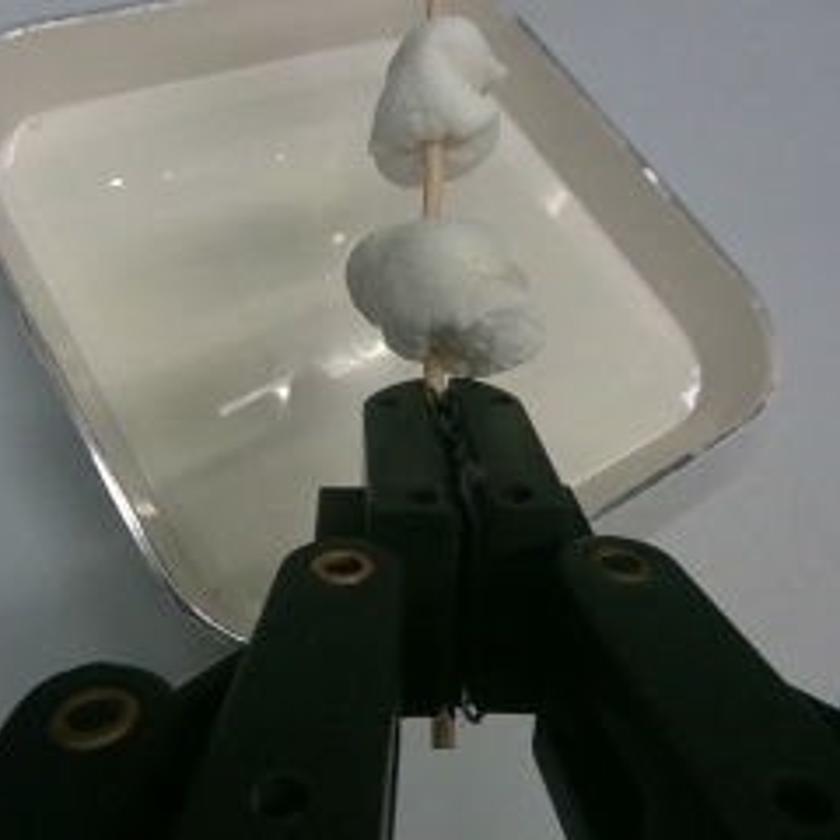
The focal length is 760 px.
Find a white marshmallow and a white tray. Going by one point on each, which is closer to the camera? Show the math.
White marshmallow: pixel (439, 288), depth ≈ 10.9 cm
White tray: pixel (155, 127), depth ≈ 18.2 cm
Depths: 10.9 < 18.2
Closer: white marshmallow
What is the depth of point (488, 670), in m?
0.081
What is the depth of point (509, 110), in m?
0.211
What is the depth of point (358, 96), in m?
0.204
